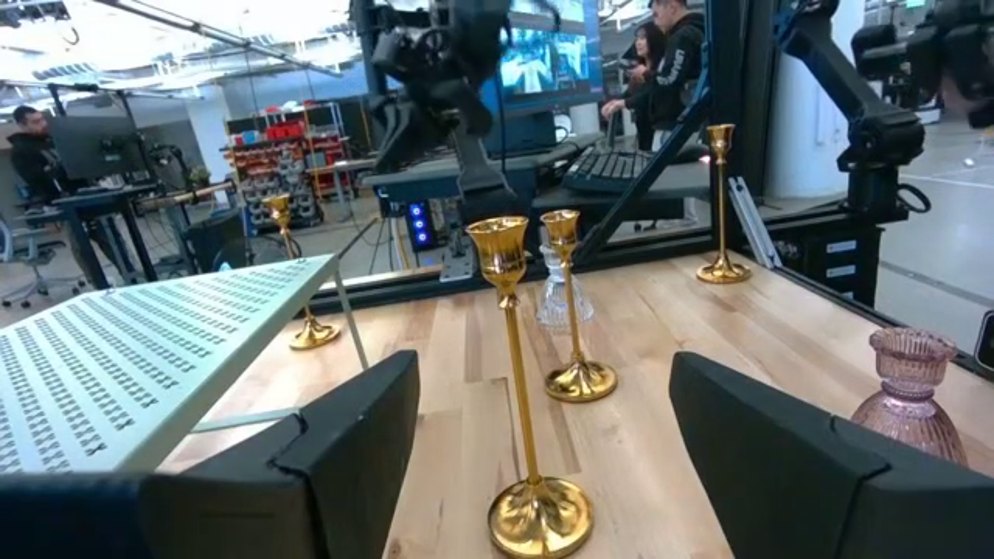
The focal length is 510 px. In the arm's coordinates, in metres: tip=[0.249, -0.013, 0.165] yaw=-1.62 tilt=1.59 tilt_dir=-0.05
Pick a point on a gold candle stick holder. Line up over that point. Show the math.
Gold candle stick holder: at (539, 517)
Going straight down, the gripper lands at: (567, 514)
Offset right in the picture ≈ -0.014 m
Offset up in the picture ≈ 0.128 m
Picture right, in the arm's axes = (cos(yaw), sin(yaw)) = (cos(-1.62), sin(-1.62)) = (-0.049, -0.999)
Picture up, in the arm's axes = (-sin(yaw), cos(yaw)) = (0.999, -0.049)
Move = offset right × picture right + offset up × picture up = -0.014 × (-0.049, -0.999) + 0.128 × (0.999, -0.049) = (0.129, 0.008) m
Goal = tip + move = (0.249, -0.013) + (0.129, 0.008) = (0.378, -0.005) m
Distance to move = √(0.129² + 0.008²) = 0.129 m
Lined up to begin with (within 0.02 m)? 0.129 ≥ 0.02, so no
